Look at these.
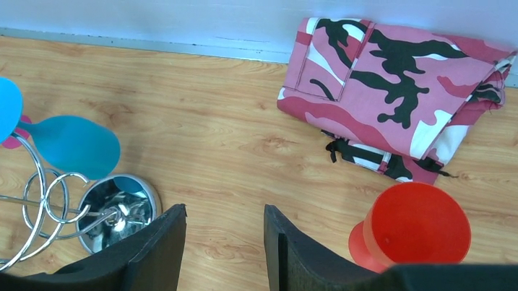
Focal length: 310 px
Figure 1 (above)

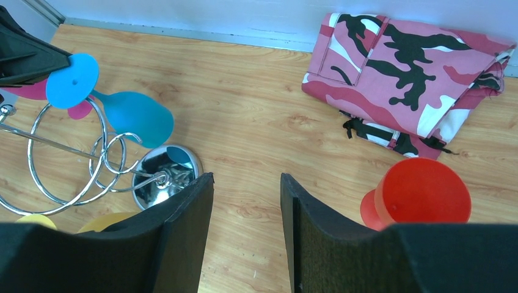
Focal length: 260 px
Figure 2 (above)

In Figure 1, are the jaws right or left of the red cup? left
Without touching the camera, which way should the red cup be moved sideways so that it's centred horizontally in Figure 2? left
